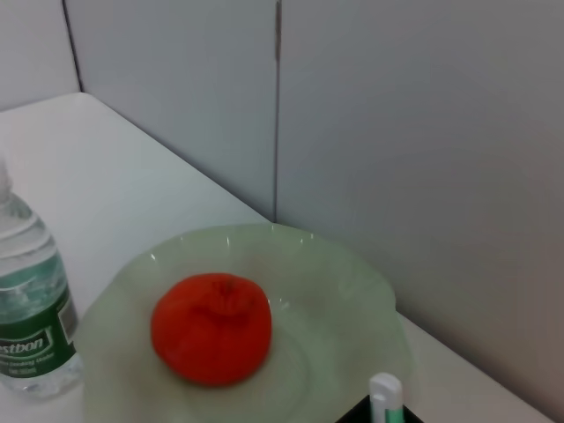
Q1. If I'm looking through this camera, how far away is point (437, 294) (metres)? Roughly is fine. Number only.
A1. 0.42

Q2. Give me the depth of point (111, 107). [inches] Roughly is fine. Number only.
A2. 29

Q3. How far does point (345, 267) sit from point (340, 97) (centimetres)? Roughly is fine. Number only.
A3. 14

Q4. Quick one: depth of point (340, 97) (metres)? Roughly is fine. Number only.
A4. 0.41

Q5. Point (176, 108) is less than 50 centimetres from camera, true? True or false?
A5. false

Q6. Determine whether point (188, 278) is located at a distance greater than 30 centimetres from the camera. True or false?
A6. true

